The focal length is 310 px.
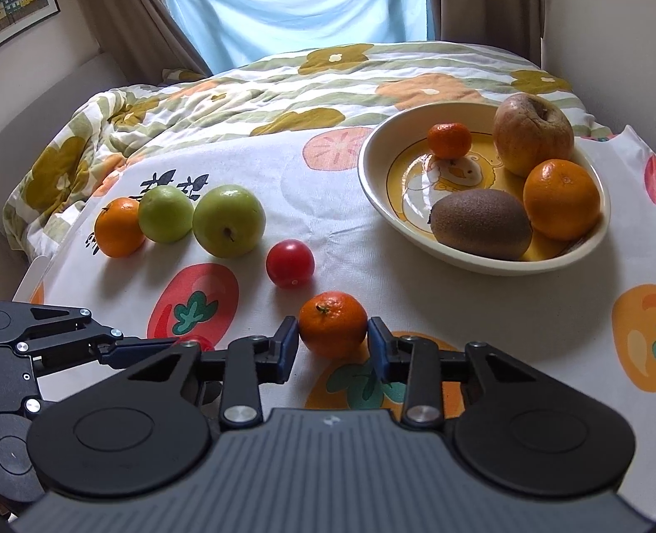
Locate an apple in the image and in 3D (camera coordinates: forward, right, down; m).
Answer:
(532, 133), at (0.169, 0.145, -0.092)

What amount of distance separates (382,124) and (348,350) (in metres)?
0.192

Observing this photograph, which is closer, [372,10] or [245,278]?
[245,278]

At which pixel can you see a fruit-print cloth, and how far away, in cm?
(326,194), 25.2 cm

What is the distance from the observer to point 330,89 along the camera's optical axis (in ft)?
2.588

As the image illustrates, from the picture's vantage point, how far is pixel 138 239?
0.250 metres

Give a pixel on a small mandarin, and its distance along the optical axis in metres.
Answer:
[449,139], 0.218 metres

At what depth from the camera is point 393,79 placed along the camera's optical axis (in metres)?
0.764

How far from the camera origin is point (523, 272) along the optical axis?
0.143 meters

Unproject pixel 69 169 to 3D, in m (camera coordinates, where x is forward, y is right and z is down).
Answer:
(0.727, -0.861, -0.308)

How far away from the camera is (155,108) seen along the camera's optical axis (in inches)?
38.14

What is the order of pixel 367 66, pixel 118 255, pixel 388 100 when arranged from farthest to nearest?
pixel 367 66 → pixel 388 100 → pixel 118 255

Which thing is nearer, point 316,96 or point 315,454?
point 315,454

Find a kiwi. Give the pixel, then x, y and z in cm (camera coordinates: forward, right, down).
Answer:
[480,223], at (15.7, 8.5, -2.3)

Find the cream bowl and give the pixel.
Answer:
[485,265]

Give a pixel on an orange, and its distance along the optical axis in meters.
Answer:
(118, 227), 0.232 meters

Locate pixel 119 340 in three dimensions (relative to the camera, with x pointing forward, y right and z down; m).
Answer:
(0.143, -0.117, 0.043)

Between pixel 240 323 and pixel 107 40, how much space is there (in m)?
1.891

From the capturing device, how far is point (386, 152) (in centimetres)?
24.3

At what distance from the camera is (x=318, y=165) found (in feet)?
0.913

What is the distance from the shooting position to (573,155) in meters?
0.186

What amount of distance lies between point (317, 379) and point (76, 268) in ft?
1.017

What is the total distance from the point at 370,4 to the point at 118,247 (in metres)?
1.492
